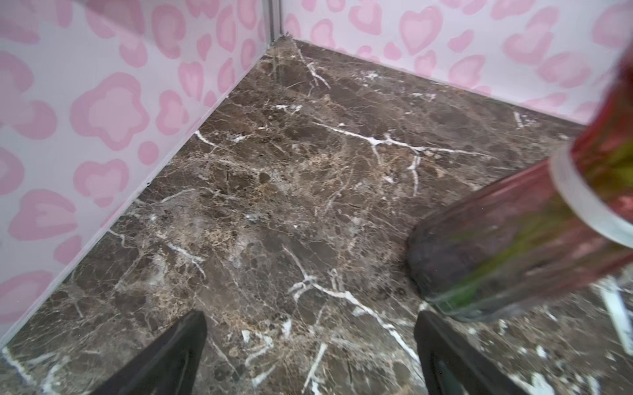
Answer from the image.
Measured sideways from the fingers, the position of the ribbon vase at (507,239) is 12 cm to the right.
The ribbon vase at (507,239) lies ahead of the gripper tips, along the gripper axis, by 5 cm.
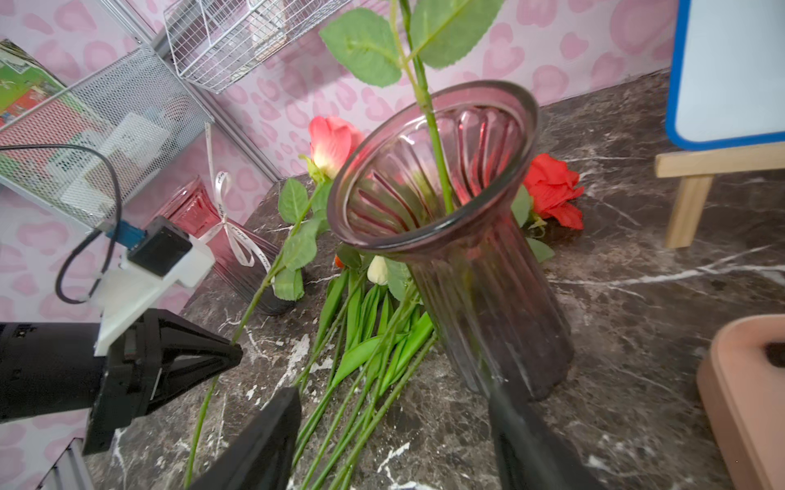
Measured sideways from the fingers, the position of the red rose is 17 cm to the right.
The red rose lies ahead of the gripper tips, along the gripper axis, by 22 cm.
